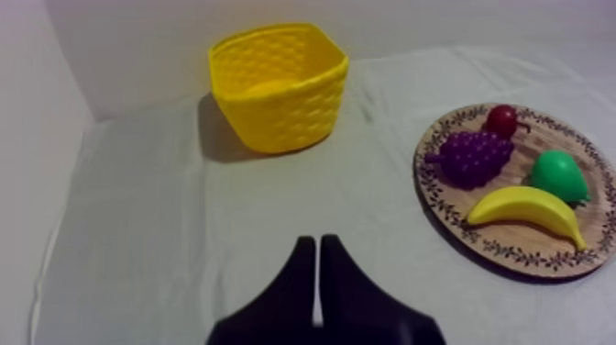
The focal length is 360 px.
Give me the depth of the grapes at (475, 156). (in centimeters) Format: JSON -> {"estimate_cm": 40.2}
Of the spot at pixel (379, 140) and the spot at pixel (495, 245), which lies nearer to the camera? Format: JSON -> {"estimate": "spot at pixel (495, 245)"}
Looking at this photo, what's the depth of the spot at pixel (573, 147)? (in centimeters) Format: JSON -> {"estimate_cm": 44.4}
At what distance from the camera does the spot at pixel (234, 165) appear? (in centimeters) Format: JSON -> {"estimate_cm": 51.2}
